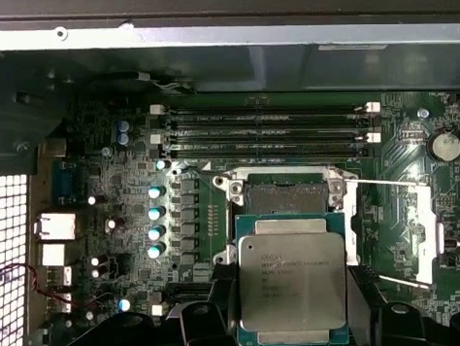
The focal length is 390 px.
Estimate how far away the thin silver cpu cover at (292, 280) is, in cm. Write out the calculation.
Physical size ≈ 3.7 cm
Edges: (291, 234), (294, 329)
Size in the image = sqrt((294 - 291)^2 + (329 - 234)^2) = 95 px
Distance from the camera = focal length * physical size / size in the image = 390 * 3.7 / 95 = 15.2 cm
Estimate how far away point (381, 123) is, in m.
0.277
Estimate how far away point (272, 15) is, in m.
0.130
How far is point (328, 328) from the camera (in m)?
0.151
